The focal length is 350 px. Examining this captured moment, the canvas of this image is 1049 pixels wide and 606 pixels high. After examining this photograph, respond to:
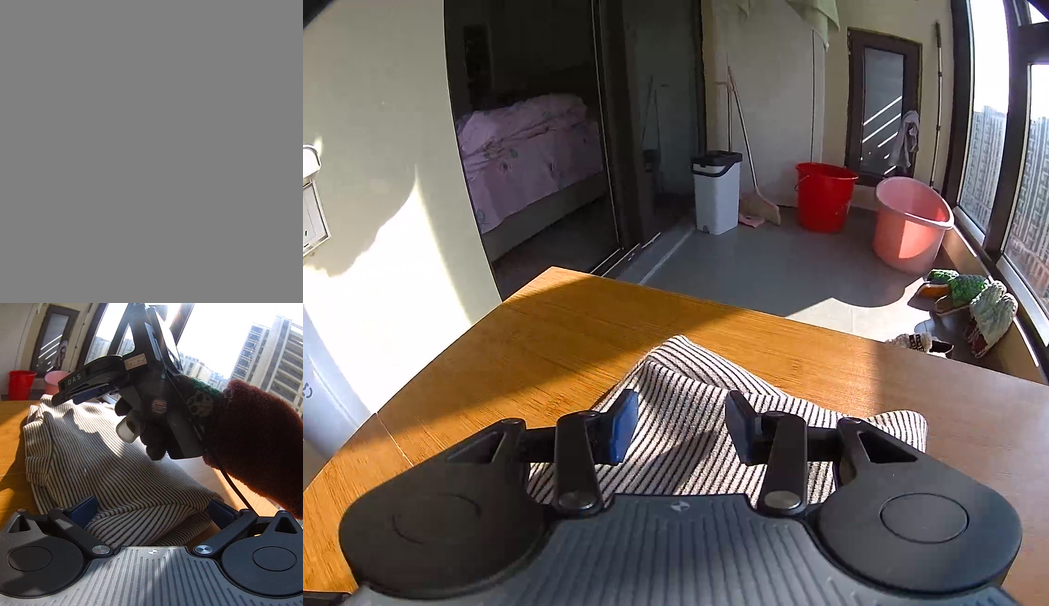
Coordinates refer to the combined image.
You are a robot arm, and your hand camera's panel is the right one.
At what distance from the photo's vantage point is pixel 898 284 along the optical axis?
128.5 cm

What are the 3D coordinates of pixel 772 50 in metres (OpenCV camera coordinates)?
(0.500, -1.468, 1.447)

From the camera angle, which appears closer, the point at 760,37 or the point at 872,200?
the point at 760,37

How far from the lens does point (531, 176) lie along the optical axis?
1479 millimetres

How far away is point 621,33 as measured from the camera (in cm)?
94.7

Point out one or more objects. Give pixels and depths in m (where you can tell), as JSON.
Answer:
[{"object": "white bin", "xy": [717, 191], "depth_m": 1.549}, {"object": "striped garment", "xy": [699, 401]}, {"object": "pink tub", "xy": [909, 223], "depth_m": 1.227}, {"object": "red bucket", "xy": [825, 195], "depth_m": 1.568}]

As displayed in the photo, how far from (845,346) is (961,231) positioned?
1665mm

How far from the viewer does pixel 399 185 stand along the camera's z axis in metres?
0.421

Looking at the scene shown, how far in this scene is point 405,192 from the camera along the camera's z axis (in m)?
0.437

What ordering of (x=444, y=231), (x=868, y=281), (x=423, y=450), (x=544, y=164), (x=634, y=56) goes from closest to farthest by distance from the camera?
(x=423, y=450)
(x=444, y=231)
(x=634, y=56)
(x=868, y=281)
(x=544, y=164)

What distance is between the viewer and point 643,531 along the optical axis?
50mm

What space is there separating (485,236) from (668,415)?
1.506 meters

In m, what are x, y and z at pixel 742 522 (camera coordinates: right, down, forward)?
(0.011, 0.036, 0.052)

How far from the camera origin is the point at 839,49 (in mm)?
1340

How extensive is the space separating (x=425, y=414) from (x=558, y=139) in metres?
1.724

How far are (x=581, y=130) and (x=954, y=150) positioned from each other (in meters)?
2.139

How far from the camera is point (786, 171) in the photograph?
184.2cm

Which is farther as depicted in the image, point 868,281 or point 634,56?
point 868,281
